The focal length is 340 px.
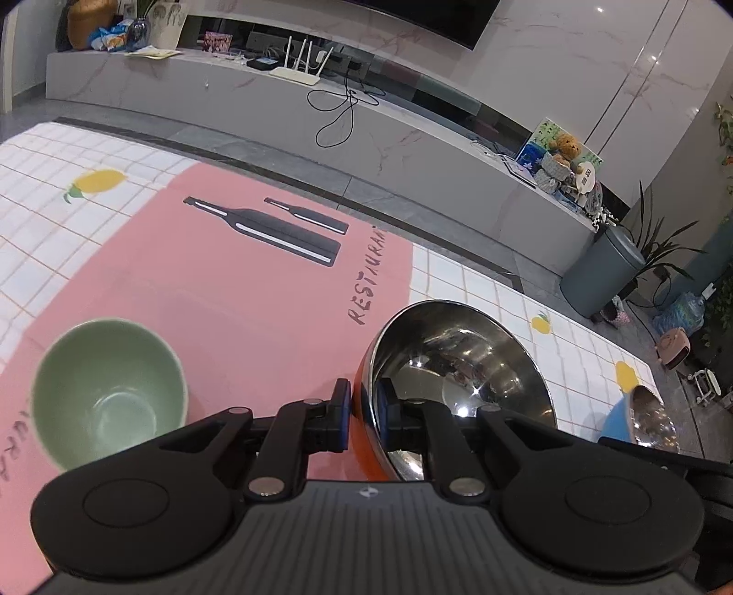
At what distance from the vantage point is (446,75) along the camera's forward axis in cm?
122.3

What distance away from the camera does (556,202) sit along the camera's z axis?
51.99 inches

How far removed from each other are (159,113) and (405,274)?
1571 millimetres

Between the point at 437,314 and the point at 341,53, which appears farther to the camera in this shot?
the point at 341,53

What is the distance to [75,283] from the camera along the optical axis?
0.21 meters

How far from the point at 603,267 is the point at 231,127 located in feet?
5.69

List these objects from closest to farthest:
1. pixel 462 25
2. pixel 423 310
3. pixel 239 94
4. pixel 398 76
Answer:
pixel 423 310 < pixel 462 25 < pixel 239 94 < pixel 398 76

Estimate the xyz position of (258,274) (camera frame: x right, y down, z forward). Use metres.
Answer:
(-0.098, -0.028, 0.295)

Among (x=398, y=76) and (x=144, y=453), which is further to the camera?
(x=398, y=76)

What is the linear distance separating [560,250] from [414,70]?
107.0 centimetres

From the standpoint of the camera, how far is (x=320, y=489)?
59mm

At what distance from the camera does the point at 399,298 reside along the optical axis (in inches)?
13.53

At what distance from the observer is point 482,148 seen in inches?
53.92

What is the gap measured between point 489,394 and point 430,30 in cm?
141.5

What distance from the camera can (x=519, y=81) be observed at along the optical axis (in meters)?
1.16

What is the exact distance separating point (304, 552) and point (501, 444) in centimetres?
5.4

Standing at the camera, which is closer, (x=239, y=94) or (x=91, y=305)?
(x=91, y=305)

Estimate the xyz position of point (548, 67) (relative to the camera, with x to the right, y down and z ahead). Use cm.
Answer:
(79.9, -106.0, 107.6)

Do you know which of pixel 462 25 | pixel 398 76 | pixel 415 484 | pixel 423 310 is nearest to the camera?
pixel 415 484

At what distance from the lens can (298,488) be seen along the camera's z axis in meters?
0.06

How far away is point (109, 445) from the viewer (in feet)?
0.50

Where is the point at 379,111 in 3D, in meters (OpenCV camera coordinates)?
(0.045, -0.753, 1.168)

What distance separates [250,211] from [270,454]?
0.32 meters
